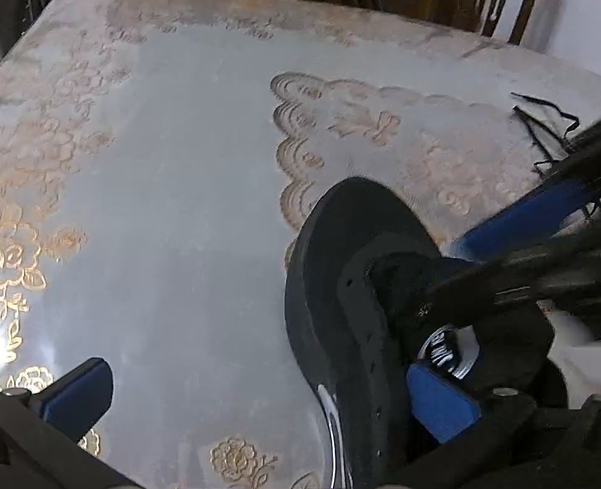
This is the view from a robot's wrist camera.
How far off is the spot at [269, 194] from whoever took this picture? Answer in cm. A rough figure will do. 36 centimetres
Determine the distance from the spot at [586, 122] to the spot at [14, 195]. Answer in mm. 738 millimetres
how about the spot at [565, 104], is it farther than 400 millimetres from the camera Yes
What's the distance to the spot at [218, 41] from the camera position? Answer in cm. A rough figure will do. 51 centimetres
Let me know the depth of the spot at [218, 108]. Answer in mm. 419 millimetres
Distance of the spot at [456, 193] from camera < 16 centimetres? No
